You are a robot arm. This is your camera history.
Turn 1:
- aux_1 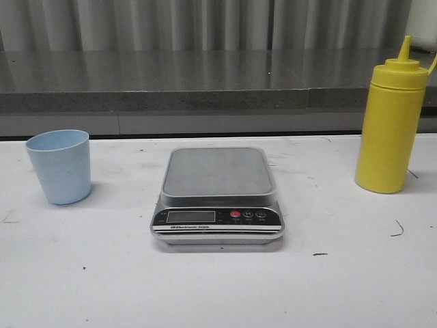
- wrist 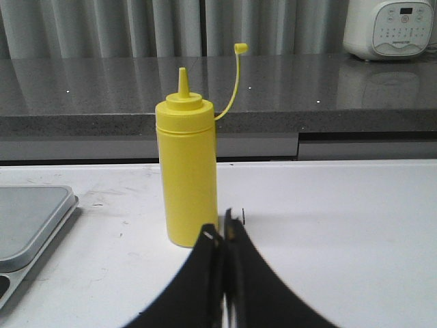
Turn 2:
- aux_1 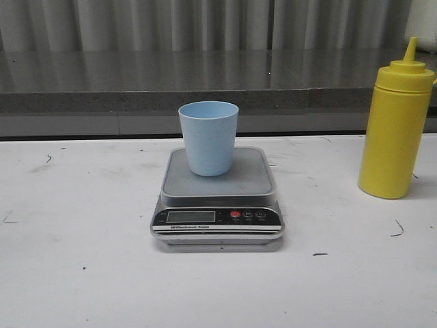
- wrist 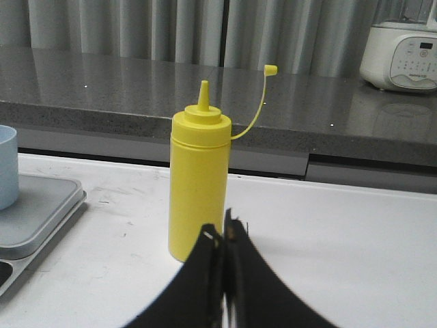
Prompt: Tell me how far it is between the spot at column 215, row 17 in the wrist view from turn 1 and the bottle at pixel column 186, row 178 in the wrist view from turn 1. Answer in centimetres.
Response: Around 87.2 cm

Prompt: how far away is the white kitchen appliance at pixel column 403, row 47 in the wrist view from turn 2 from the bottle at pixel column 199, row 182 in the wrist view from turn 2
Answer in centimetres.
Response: Around 77.9 cm

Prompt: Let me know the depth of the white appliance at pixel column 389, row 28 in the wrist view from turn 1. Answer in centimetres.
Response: Around 87.1 cm

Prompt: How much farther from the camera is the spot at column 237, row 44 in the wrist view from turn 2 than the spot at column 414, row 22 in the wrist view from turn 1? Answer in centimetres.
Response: 26.2 cm

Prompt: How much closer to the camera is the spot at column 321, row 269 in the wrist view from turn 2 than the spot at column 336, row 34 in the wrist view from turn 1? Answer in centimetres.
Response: 73.6 cm

